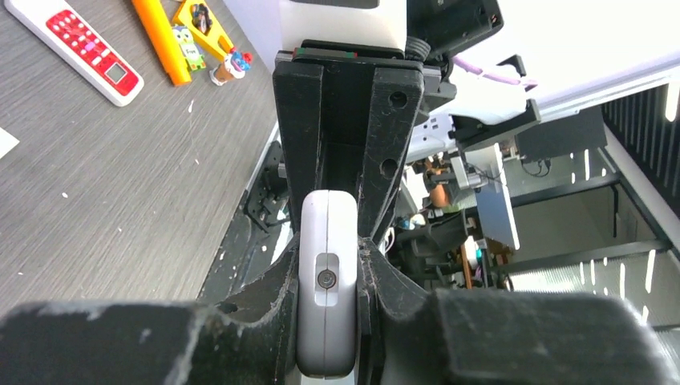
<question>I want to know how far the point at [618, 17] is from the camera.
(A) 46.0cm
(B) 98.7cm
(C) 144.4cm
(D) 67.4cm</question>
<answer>D</answer>
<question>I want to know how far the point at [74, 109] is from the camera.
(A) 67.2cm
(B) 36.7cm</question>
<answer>B</answer>
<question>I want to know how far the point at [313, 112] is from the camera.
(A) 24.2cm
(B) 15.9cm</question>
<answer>B</answer>
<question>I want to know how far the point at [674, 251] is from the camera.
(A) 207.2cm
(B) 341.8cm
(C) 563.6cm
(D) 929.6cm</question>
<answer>B</answer>
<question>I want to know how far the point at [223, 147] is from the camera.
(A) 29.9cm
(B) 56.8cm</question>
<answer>B</answer>
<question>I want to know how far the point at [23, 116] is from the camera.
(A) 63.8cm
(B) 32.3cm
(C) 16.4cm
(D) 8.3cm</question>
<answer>B</answer>
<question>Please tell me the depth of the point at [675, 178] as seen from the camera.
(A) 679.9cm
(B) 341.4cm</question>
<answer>B</answer>
